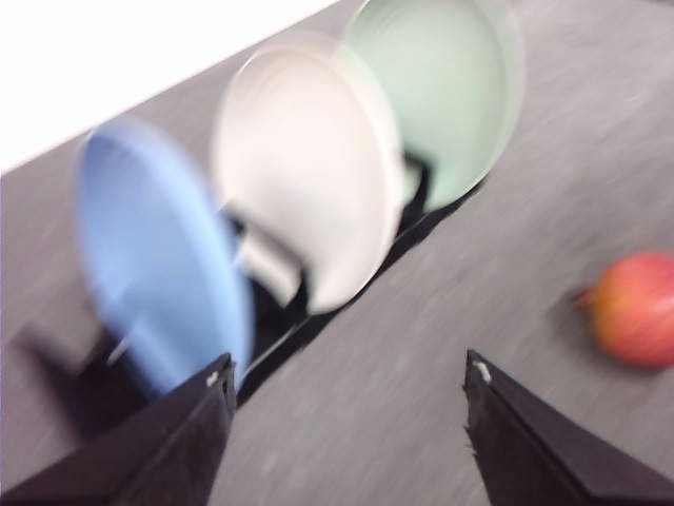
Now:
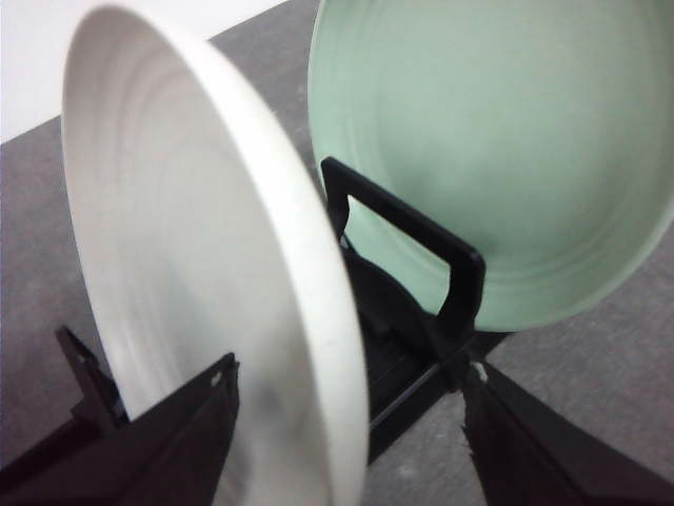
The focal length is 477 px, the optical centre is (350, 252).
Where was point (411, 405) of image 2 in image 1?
[395, 250]
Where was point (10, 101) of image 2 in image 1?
[80, 105]
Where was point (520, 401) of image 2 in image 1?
on the gripper
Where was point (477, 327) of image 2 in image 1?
[426, 209]
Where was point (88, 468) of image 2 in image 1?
on the gripper
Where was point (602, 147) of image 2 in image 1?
[479, 113]
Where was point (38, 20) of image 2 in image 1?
[106, 46]
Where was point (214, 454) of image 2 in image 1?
on the gripper
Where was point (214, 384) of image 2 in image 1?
on the gripper
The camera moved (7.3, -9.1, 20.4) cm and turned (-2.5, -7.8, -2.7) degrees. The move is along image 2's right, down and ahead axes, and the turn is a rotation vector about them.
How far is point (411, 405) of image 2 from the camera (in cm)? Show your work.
In image 1: (395, 250)
Lens distortion: small
Without the rotation = (395, 250) rotated by (2.5, 7.8, 2.7) degrees = (462, 233)
Parallax in y = 233 − 405 = -172 px
Pixels from centre = 233 − 252 = -19 px
Depth = (focal length × move down − pixels from centre × move ahead) / parallax = (477 × (-9.1) − (-19) × 20.4) / (-172) = (-4340.7 − (-387.6)) / (-172) = -3953.1 / (-172) = 23.0 cm
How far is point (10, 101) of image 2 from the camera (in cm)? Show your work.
In image 1: (80, 105)
Lens distortion: small
Without the rotation = (80, 105) rotated by (2.5, 7.8, 2.7) degrees = (164, 81)
Parallax in x = 164 − 10 = 154 px
Pixels from centre = 164 − 350 = -186 px
Depth = (focal length × move right − pixels from centre × move ahead) / parallax = (477 × 7.3 − (-186) × 20.4) / 154 = (3482.1 − (-3794.4)) / 154 = 7276.5 / 154 = 47.2 cm
